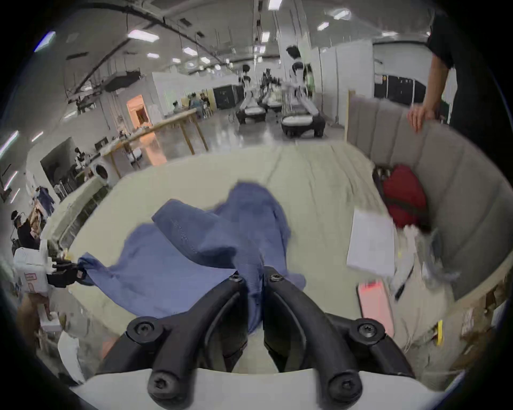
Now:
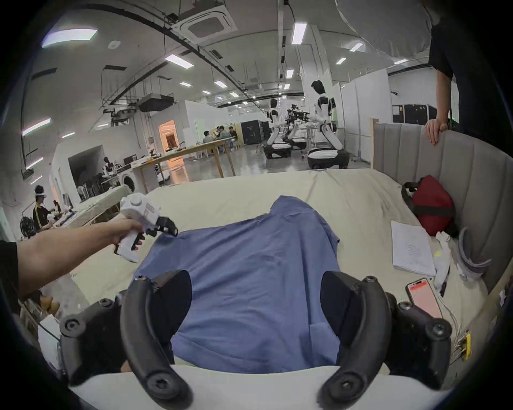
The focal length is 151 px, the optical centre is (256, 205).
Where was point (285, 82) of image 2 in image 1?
[261, 45]
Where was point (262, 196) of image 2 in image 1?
[222, 178]
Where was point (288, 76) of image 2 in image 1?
[263, 40]
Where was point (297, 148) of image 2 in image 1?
[272, 112]
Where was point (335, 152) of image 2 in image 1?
[310, 118]
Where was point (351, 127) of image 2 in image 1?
[329, 91]
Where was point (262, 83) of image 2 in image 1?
[236, 48]
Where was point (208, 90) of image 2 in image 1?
[177, 58]
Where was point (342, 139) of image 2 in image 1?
[319, 103]
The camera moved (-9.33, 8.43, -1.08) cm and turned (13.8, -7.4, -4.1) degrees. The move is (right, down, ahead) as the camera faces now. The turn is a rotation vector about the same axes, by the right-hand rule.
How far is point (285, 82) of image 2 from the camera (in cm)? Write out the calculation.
Match in image 1: (261, 45)
Lens distortion: too large to triangulate
Estimated depth: about 580.3 cm
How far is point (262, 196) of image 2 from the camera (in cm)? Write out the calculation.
Match in image 1: (222, 178)
Lens distortion: small
With the camera's turn undone = (222, 178) rotated by (-13.8, 7.4, 4.1) degrees = (243, 213)
Disparity in x = 243 - 262 = -19 px
Pixels from centre = 243 - 256 = -13 px
Depth = (focal length * move right - pixels from centre * move ahead) / disparity = (151 * (-9.33) - (-13) * (-1.08)) / (-19) = (-1408.83 - 14.04) / (-19) = -1422.87 / (-19) = 74.9 cm
